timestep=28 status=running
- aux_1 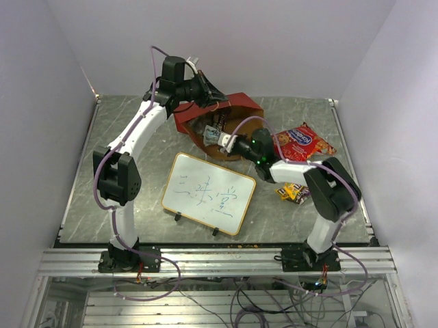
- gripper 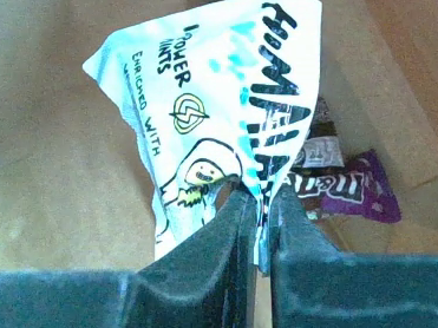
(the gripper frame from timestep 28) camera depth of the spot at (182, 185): 14 centimetres.
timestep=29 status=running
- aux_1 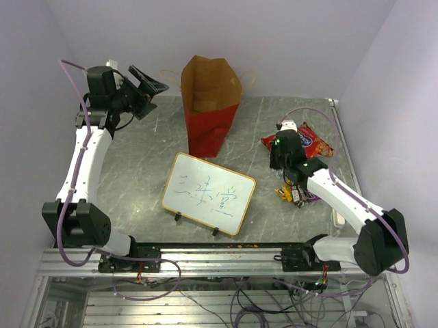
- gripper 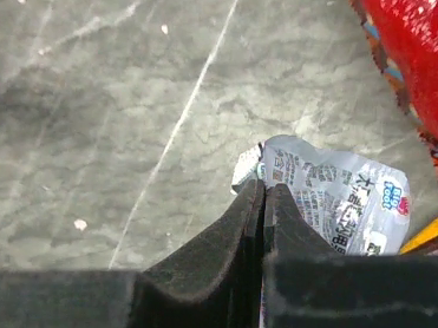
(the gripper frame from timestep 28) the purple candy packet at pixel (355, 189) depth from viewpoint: 33 centimetres.
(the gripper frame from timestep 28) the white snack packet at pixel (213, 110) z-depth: 13 centimetres.
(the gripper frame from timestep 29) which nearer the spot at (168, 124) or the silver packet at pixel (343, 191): The silver packet at pixel (343, 191).
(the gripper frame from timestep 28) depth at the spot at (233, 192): 13 centimetres.
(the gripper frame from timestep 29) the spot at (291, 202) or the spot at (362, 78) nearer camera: The spot at (291, 202).
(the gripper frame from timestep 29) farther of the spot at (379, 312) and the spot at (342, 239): The spot at (342, 239).
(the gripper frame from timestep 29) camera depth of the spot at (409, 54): 22 centimetres.
